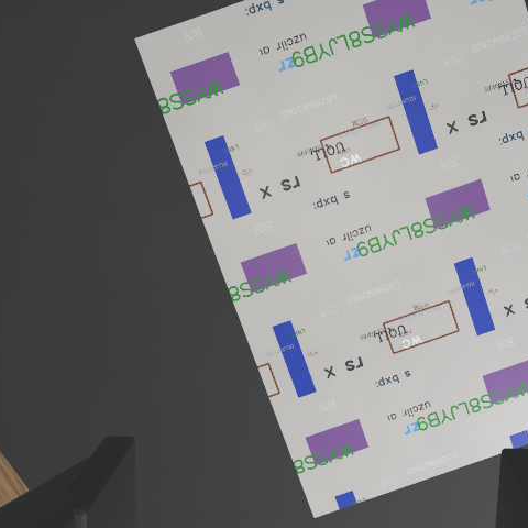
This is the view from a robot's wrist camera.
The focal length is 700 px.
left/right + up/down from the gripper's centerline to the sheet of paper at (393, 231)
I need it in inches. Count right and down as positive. [1.5, -0.3]
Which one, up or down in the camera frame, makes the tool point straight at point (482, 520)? down
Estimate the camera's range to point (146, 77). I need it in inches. 15.1
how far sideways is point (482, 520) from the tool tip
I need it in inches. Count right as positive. 3.8
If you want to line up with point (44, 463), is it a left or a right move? left
